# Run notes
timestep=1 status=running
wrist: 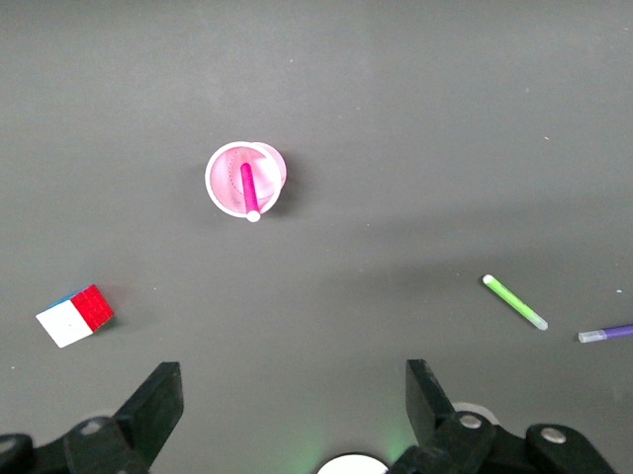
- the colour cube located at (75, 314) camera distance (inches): 21.5
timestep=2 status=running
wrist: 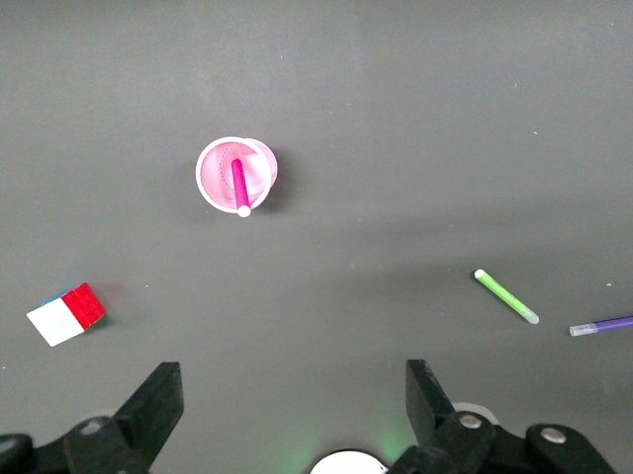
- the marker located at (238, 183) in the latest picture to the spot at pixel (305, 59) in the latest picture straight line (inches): 7.6
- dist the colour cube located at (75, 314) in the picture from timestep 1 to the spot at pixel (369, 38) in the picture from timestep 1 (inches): 22.0
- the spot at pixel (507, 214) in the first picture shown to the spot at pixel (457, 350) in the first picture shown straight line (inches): 9.1
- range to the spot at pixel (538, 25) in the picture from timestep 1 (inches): 19.2
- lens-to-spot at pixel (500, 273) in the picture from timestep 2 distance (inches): 23.2
